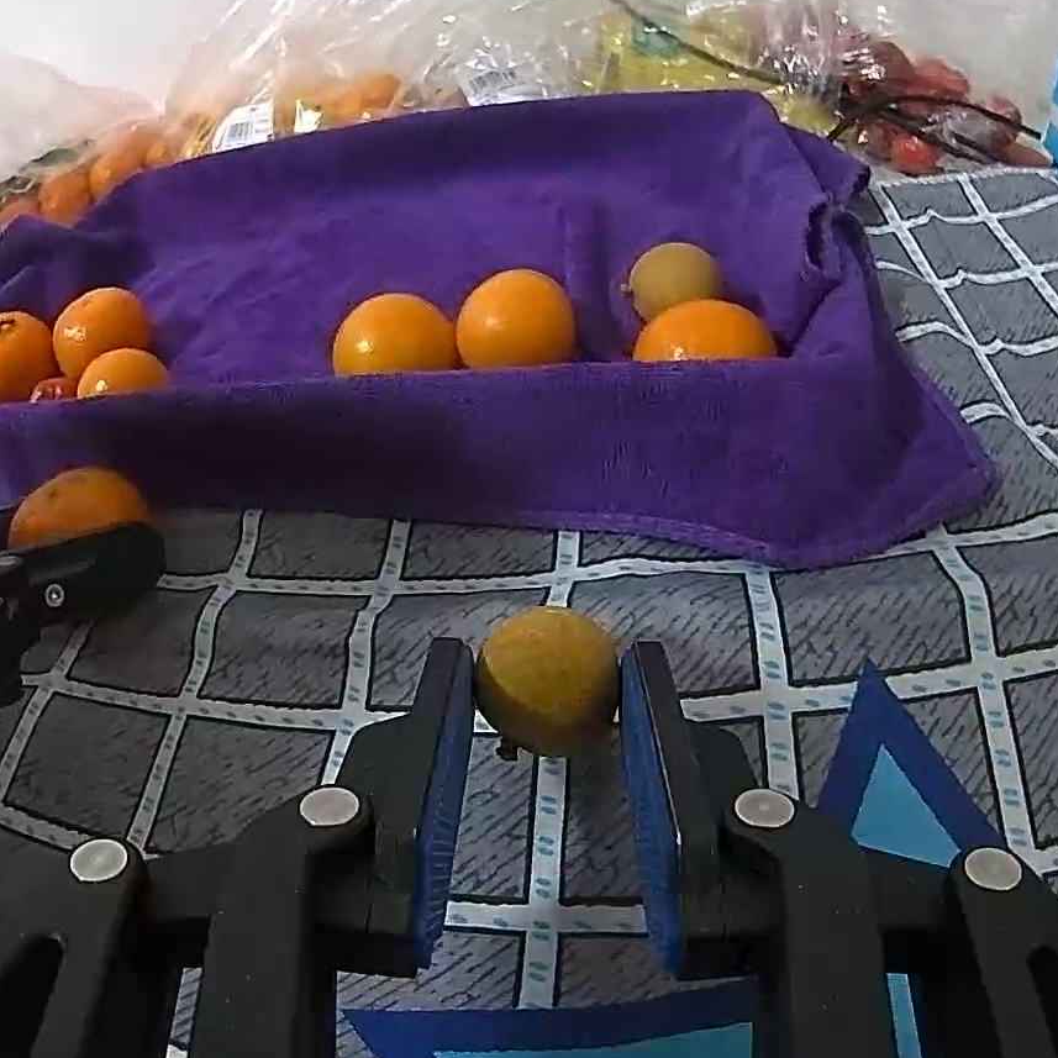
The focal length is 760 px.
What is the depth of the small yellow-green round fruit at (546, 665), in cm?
11.8
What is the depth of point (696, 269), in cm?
19.9
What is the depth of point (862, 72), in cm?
30.3
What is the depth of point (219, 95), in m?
0.403
